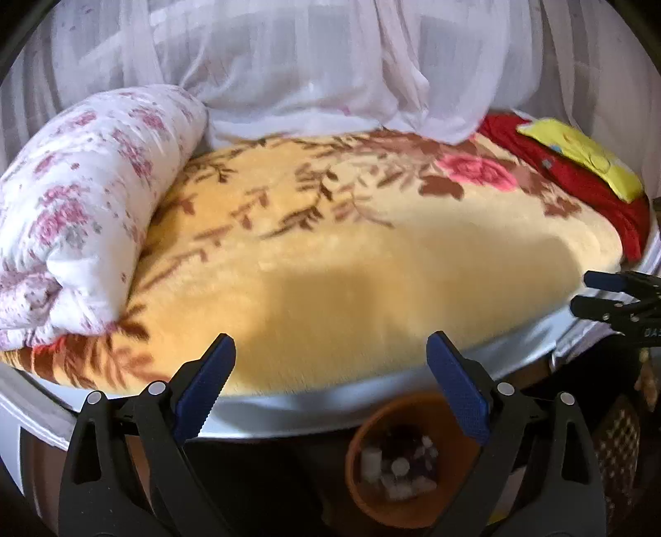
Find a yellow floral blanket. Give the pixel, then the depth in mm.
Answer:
(350, 256), 262 mm

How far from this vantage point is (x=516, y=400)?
0.191ft

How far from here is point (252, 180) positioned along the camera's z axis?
444 mm

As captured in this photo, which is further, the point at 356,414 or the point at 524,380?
the point at 524,380

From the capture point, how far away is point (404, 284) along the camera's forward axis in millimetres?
225

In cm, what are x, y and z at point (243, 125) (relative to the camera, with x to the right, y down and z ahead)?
(-25.3, -40.5, 61.0)

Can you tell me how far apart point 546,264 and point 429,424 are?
0.397 metres

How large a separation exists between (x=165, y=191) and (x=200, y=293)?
0.991 ft

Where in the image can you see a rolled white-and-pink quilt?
(83, 198)

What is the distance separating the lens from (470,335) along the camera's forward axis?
21.2 centimetres

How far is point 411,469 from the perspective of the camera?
0.412 m

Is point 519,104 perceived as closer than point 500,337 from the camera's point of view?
No

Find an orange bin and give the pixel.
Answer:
(413, 459)

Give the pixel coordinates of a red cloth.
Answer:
[578,173]

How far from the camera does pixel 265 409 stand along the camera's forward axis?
0.345 meters

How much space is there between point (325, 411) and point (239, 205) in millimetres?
370

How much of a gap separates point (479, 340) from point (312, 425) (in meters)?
0.382

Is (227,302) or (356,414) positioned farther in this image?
(356,414)

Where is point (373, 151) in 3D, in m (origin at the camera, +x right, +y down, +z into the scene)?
(0.095, -0.270, 0.541)

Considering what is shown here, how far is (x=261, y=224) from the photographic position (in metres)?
0.341

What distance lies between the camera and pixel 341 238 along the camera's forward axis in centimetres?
29.2
